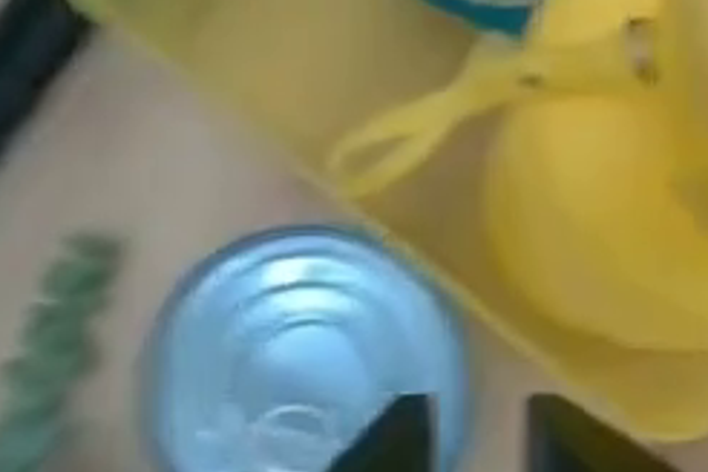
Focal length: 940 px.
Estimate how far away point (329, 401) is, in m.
0.24
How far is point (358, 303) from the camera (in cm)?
23.8
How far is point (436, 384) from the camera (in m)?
0.24
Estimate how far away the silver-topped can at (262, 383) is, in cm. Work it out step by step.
True size: about 8.6 cm
Edge pixels: (141, 419), (461, 325)
Size in the image = sqrt((461 - 141)^2 + (419 - 325)^2) = 334 px
Distance = focal length * true size / size in the image = 940 * 8.6 / 334 = 24.2 cm
